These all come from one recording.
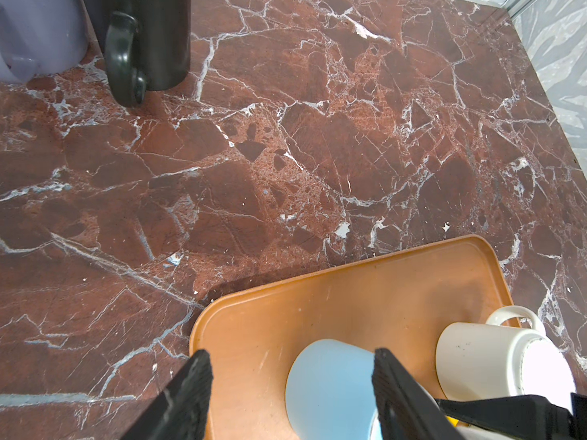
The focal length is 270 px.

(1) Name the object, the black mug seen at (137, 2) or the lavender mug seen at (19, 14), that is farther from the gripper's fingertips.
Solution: lavender mug
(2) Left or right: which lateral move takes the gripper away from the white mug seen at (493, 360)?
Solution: left
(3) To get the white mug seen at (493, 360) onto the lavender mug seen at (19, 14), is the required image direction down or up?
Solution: up
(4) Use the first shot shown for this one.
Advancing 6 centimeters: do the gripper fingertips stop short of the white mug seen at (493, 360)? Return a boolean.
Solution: true
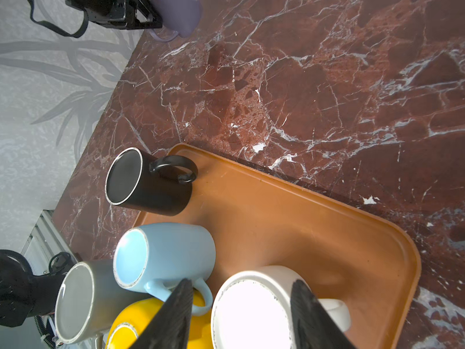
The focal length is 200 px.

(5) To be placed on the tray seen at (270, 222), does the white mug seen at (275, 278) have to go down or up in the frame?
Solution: up
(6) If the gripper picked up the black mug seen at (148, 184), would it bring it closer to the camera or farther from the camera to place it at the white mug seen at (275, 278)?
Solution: closer
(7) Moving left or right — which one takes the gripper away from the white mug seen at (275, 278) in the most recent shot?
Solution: left
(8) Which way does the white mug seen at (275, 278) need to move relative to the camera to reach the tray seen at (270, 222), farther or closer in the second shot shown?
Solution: farther
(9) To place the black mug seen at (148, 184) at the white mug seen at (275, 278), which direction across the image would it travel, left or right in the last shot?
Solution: right
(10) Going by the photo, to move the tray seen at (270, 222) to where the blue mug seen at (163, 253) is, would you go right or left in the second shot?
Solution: left
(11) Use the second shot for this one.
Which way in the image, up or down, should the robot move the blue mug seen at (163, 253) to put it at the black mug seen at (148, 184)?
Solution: up
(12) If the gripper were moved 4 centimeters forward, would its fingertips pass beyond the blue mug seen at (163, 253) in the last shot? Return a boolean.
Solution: false
